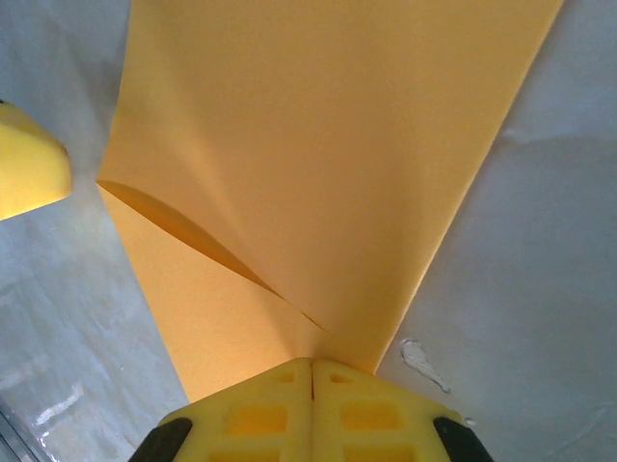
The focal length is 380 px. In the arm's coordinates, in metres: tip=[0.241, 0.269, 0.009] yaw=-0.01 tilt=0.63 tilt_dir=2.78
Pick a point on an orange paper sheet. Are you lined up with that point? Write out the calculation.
Orange paper sheet: pixel (299, 144)
Where the gripper would land if it went straight down: (313, 375)
Offset right in the picture ~ -0.003 m
Offset up in the picture ~ 0.056 m
Picture right, in the arm's axes = (cos(yaw), sin(yaw)) = (cos(-0.01), sin(-0.01)) = (1.000, -0.010)
Picture up, in the arm's axes = (-sin(yaw), cos(yaw)) = (0.010, 1.000)
Move = offset right * picture right + offset up * picture up = -0.003 * (1.000, -0.010) + 0.056 * (0.010, 1.000) = (-0.002, 0.056) m
Goal = tip + move = (0.241, 0.269) + (-0.002, 0.056) = (0.239, 0.325) m
Length of the move = sqrt((-0.002)**2 + 0.056**2) = 0.056 m
Lined up (within 0.02 m)? 0.056 >= 0.02, so no
